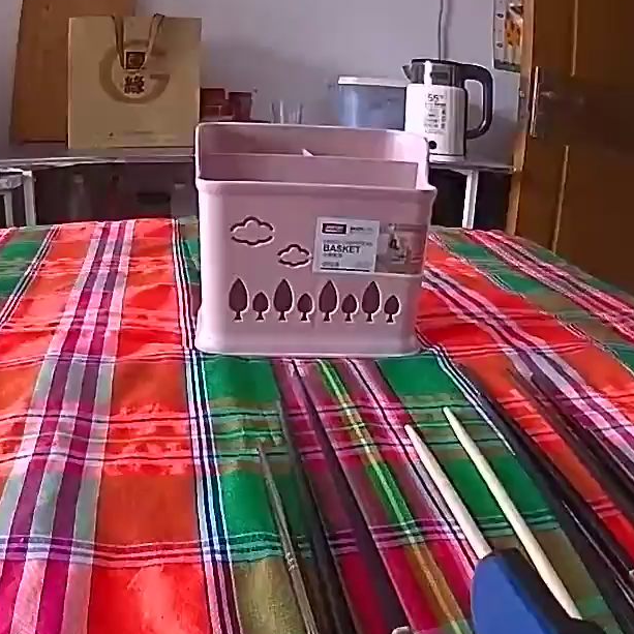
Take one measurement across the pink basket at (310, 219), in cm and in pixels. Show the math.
Actual size ≈ 14.0 cm
Opposite edges: (201, 239), (426, 239)
Size in pixels = 426 - 201 = 225 px
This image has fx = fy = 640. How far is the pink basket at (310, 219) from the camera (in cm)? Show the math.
Depth = focal length × actual size / size in pixels = 640 × 14.0 / 225 = 39.8 cm
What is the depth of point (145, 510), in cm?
26.1
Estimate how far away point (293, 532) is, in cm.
25.0
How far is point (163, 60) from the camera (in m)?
1.346
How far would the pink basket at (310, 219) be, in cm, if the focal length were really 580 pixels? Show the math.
Depth = focal length × actual size / size in pixels = 580 × 14.0 / 225 = 36.1 cm
